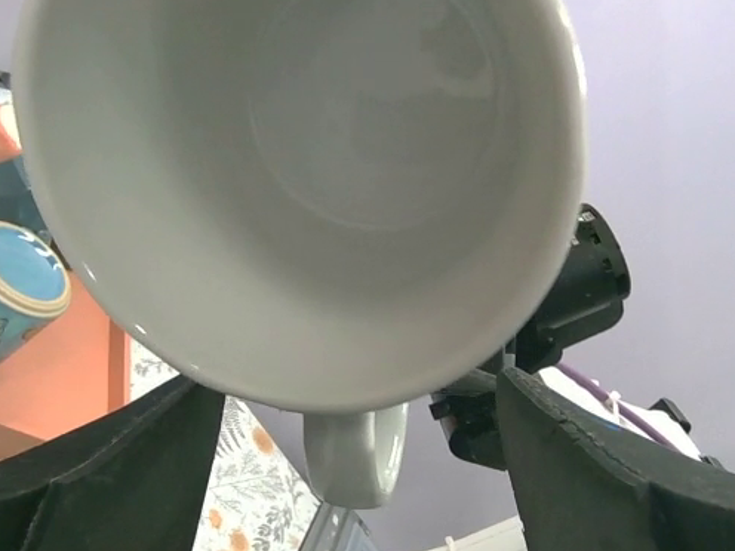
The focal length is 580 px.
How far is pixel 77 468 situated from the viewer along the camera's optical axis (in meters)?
0.08

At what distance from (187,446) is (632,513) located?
86 mm

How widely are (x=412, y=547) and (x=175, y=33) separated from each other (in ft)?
2.88

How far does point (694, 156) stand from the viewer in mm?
702

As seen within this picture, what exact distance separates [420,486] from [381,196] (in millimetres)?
771

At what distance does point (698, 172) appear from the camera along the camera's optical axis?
70.4cm

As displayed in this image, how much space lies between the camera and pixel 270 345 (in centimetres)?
11.0

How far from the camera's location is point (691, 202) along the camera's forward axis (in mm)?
710

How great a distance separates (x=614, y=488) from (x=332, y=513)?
800mm

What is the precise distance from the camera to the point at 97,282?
0.10 m

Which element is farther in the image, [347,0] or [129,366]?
[129,366]

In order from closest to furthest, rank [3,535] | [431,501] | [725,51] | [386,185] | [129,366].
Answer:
1. [3,535]
2. [386,185]
3. [129,366]
4. [725,51]
5. [431,501]

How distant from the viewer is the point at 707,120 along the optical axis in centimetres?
69.3

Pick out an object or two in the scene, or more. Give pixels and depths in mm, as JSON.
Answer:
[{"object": "handle", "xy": [353, 452], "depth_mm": 118}]

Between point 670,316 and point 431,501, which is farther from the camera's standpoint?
point 431,501

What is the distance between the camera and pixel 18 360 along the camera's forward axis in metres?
0.50

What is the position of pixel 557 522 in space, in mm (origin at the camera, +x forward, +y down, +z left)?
(101, 44, -34)

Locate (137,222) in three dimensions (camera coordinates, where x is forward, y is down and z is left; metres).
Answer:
(0.108, -0.010, 0.043)
